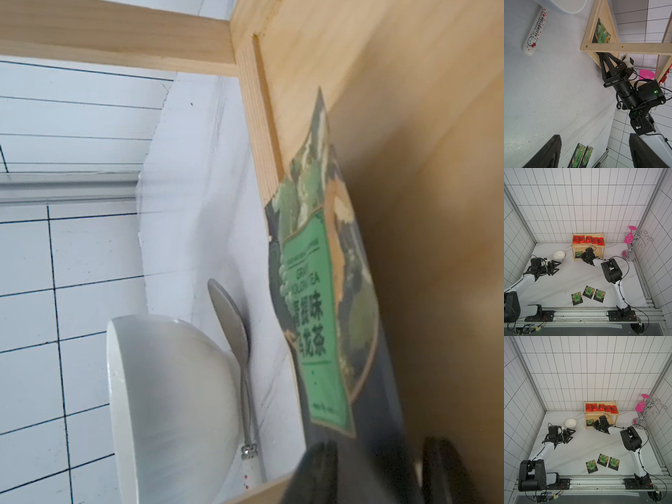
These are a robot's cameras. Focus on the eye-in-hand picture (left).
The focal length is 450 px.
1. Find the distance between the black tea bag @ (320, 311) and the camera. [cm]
About 11.1 cm
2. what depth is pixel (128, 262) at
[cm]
About 69.0 cm
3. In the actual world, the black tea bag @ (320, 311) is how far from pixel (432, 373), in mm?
About 30 mm
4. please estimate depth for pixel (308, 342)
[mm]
About 121 mm
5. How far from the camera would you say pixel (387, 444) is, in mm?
About 87 mm
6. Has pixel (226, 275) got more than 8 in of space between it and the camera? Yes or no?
Yes
